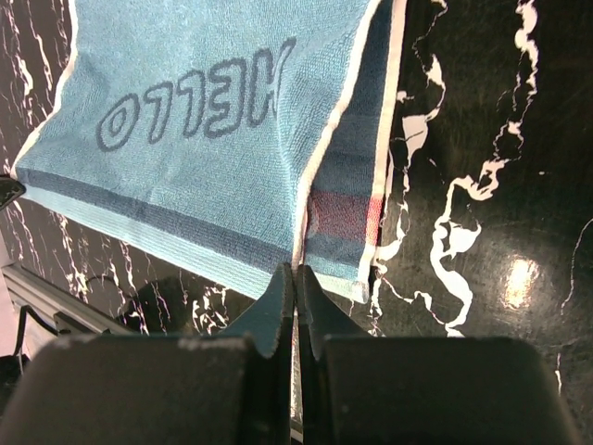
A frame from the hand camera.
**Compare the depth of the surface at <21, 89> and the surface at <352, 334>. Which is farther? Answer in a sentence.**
Between the surface at <21, 89> and the surface at <352, 334>, the greater distance from the camera belongs to the surface at <21, 89>.

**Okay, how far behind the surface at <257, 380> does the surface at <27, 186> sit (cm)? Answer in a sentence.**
The additional distance from the camera to the surface at <27, 186>, beyond the surface at <257, 380>, is 21.2 centimetres.

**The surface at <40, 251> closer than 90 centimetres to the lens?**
Yep

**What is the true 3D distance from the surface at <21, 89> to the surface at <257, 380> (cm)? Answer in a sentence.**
The distance from the surface at <21, 89> to the surface at <257, 380> is 52.1 centimetres.

